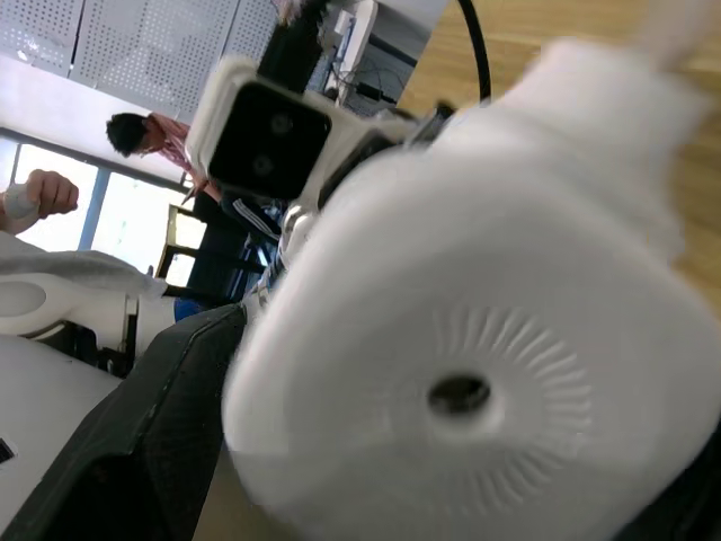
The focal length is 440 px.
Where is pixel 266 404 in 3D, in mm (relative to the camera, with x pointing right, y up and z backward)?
(-13, -19, -62)

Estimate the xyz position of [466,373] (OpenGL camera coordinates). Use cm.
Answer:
(1.5, -1.5, -6.3)

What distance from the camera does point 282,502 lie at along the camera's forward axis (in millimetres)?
66

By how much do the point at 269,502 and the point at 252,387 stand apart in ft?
0.064

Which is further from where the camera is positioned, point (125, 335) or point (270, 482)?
point (125, 335)

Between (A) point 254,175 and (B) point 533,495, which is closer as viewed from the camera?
(B) point 533,495

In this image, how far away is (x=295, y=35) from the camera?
15.7cm

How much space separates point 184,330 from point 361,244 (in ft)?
0.127

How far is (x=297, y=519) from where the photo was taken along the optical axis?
0.221 ft

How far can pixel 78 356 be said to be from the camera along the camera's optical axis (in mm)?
292

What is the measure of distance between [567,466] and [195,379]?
2.26 inches

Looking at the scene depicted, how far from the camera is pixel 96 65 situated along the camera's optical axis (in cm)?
126.1

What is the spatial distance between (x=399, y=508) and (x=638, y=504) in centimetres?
3.5

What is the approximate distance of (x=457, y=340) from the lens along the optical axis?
61 mm

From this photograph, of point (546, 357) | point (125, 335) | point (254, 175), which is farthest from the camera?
point (125, 335)

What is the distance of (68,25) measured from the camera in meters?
1.194

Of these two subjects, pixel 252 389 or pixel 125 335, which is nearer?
pixel 252 389

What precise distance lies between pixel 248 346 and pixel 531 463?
0.045m

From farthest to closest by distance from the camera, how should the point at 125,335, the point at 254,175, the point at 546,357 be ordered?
the point at 125,335 > the point at 254,175 > the point at 546,357

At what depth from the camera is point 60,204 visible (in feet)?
2.807

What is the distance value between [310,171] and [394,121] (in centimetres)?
4.2

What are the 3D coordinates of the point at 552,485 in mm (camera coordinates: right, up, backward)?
(28, -32, -65)

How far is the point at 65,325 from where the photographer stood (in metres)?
0.298
